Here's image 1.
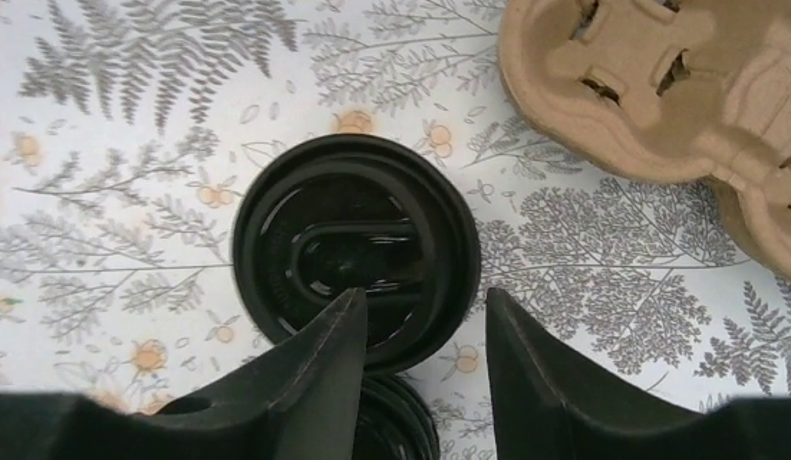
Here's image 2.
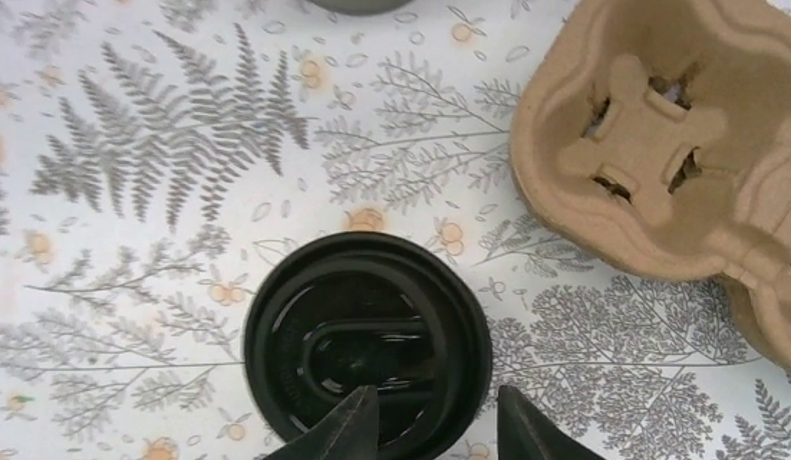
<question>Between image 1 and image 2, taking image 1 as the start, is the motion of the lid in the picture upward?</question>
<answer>No</answer>
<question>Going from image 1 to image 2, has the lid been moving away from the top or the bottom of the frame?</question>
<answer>The top</answer>
